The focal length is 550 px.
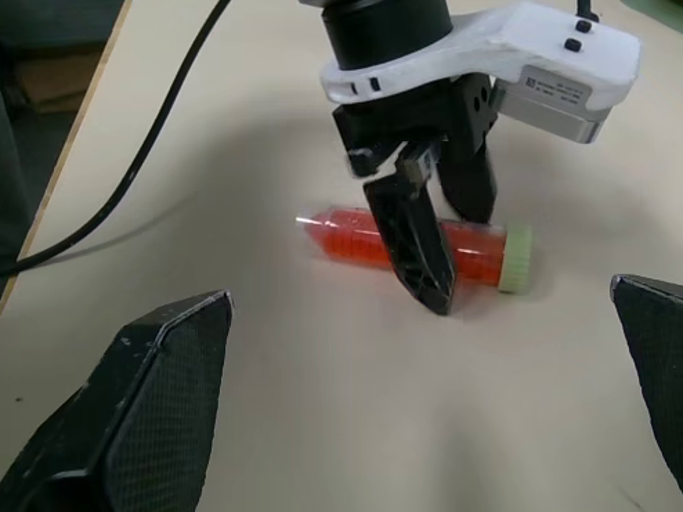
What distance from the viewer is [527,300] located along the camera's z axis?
0.25m

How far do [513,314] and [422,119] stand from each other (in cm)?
9.6

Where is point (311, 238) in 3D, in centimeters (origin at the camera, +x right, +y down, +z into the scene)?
(-1.5, -0.9, 28.1)

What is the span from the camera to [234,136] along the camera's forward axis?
356 mm

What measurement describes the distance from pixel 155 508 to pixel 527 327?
199 mm

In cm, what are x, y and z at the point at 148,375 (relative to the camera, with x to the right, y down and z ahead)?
(-2.3, 1.4, 6.7)

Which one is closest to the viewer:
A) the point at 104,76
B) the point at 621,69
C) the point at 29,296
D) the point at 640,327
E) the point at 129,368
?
the point at 129,368

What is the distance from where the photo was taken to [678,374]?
0.253 feet

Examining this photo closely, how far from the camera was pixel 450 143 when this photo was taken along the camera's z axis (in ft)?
0.70

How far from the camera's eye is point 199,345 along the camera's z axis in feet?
0.27

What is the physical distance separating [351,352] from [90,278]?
0.13m

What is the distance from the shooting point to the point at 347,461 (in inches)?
7.41

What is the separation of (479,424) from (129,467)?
6.40 inches

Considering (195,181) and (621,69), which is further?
(195,181)

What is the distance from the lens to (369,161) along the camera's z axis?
0.21m

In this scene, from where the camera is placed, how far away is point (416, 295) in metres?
0.23

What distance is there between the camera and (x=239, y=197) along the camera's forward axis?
308 millimetres

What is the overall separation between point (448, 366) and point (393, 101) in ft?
0.35

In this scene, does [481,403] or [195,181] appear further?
[195,181]

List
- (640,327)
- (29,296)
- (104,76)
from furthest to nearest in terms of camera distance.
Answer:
(104,76), (29,296), (640,327)

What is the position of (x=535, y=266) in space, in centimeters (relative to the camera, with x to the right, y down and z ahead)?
(9.6, 0.5, 26.5)

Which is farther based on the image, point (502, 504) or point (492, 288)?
point (492, 288)

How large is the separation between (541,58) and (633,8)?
1.681ft
